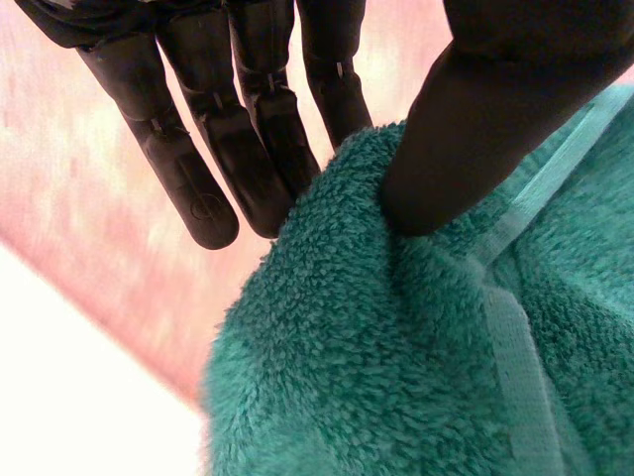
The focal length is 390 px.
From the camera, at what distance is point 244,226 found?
50.4cm

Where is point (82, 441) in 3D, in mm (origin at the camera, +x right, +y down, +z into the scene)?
(-241, 205, 394)

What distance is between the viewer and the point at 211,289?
498 millimetres

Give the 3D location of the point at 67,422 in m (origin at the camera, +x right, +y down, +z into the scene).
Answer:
(-0.259, 0.188, 0.399)

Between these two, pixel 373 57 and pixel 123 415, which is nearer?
pixel 123 415

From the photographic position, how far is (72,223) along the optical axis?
18.63 inches

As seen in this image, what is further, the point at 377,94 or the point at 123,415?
the point at 377,94

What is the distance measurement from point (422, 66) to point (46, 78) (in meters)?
0.483

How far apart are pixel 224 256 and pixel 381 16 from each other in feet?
1.279

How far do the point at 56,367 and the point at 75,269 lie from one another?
0.381ft

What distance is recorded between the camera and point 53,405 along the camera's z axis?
40.2 cm

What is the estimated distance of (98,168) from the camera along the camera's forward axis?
0.477 metres

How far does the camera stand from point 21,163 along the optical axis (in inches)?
18.28

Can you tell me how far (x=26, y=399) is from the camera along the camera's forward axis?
0.392m

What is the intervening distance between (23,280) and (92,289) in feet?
0.245

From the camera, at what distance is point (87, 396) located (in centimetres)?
42.3

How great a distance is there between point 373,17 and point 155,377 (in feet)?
1.824

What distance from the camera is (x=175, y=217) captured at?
49.1cm

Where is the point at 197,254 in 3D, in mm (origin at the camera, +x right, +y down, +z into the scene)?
(-153, 17, 495)

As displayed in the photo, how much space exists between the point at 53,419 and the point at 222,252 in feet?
0.813
